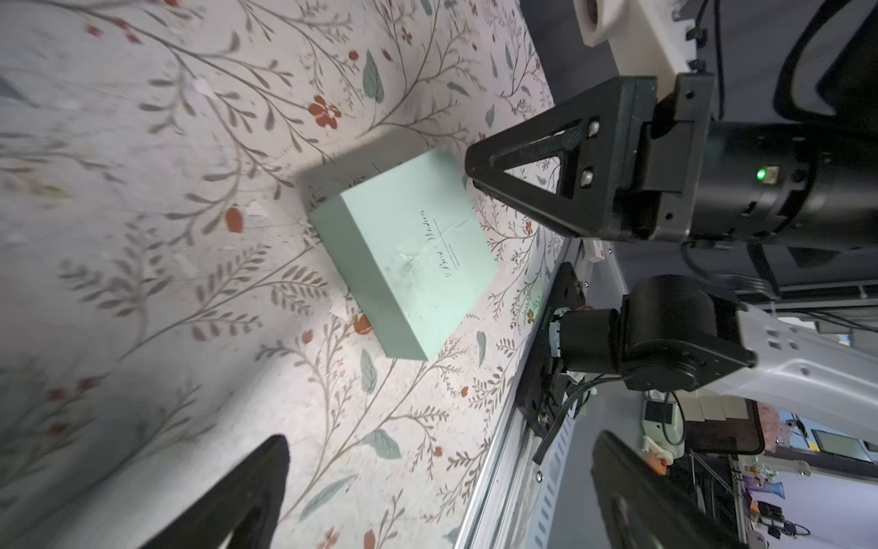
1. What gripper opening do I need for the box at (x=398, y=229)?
3.7 in
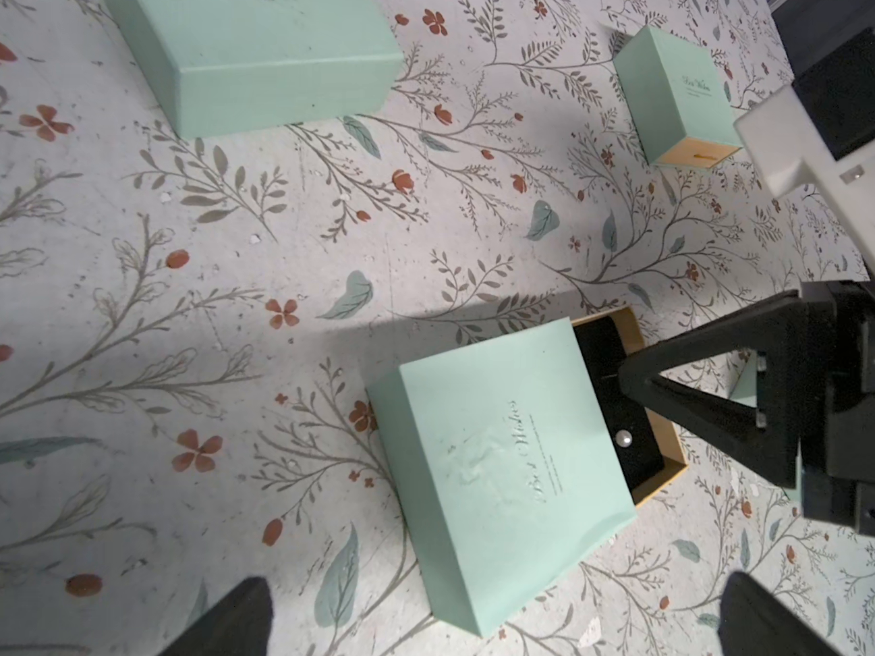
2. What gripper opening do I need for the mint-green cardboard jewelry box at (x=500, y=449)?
3.7 in
